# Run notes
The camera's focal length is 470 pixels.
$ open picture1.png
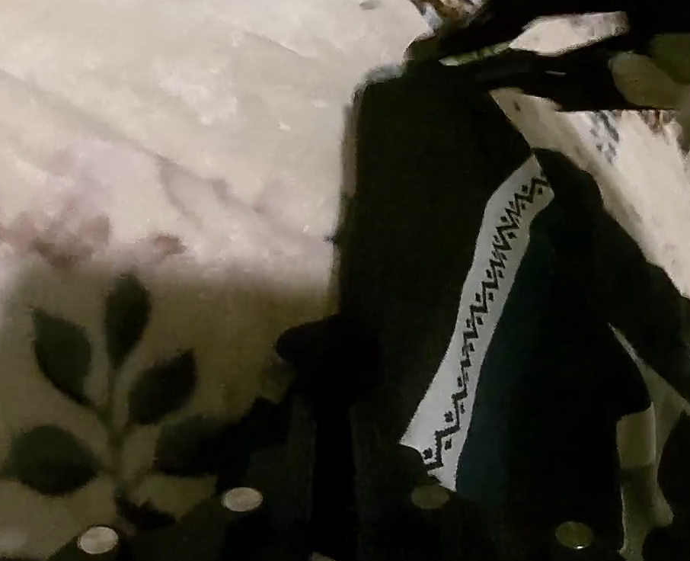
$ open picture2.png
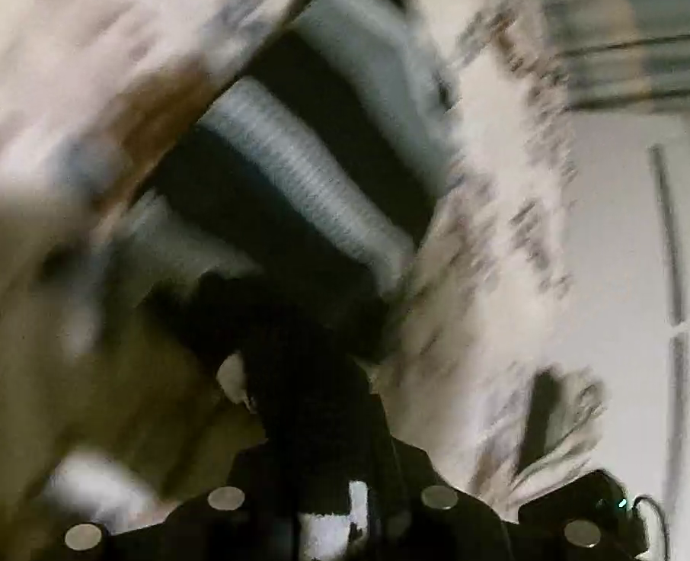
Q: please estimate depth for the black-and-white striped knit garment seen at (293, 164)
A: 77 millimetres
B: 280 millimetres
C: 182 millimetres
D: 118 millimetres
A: B
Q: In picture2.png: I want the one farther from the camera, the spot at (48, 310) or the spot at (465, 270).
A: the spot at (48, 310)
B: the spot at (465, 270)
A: B
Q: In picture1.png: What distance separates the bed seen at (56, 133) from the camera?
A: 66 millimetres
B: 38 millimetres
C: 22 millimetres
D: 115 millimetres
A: D
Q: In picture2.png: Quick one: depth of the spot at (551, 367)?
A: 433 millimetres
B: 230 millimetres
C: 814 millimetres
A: C
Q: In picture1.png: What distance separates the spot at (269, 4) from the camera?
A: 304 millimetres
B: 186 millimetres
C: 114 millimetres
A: B
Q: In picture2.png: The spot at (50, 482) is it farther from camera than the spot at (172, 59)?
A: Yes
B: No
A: B
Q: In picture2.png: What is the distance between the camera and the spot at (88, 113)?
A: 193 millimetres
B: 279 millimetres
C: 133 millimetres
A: A
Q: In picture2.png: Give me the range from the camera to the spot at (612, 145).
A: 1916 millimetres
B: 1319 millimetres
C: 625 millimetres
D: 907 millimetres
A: B
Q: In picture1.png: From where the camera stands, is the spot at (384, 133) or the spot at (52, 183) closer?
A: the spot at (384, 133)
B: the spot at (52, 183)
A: B
